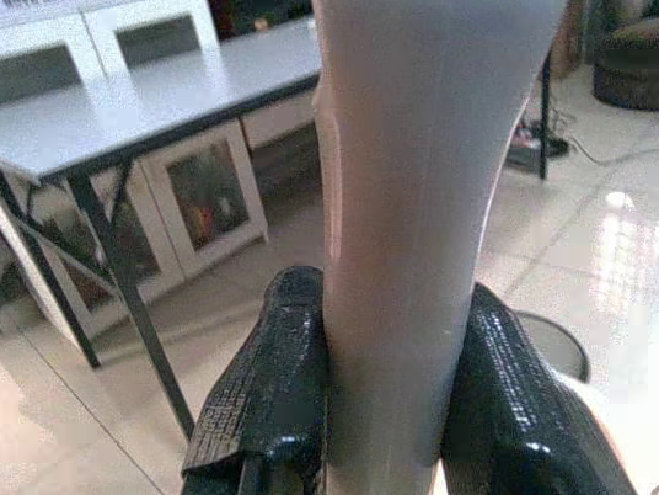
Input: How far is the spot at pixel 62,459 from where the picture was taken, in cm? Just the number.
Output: 103.2
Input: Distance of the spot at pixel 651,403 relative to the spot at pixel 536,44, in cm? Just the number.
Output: 104.5
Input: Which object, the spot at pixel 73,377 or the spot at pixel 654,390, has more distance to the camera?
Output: spot at pixel 73,377
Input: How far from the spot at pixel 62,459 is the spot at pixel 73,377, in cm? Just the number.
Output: 25.8
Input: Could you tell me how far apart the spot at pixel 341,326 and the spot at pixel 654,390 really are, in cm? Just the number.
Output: 107.2
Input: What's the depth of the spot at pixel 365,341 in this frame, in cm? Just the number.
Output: 6.6
